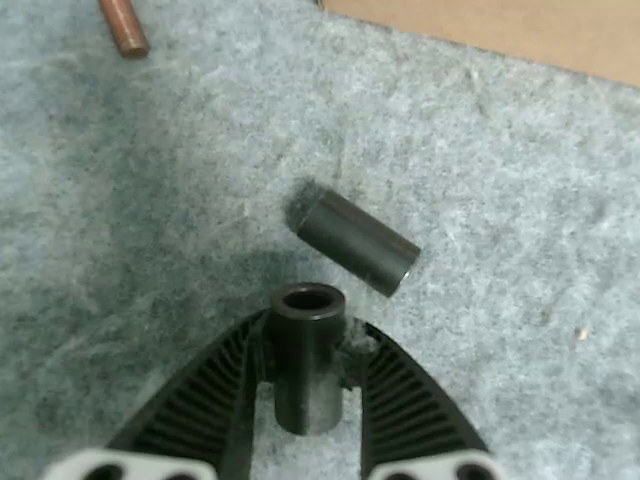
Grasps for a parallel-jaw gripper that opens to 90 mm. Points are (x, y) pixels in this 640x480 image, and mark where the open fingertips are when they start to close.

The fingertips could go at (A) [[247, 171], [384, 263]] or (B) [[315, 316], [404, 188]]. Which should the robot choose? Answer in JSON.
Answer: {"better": "B", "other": "finger_hits_object"}

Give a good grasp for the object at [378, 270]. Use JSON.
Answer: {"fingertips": [[318, 301], [391, 194]]}

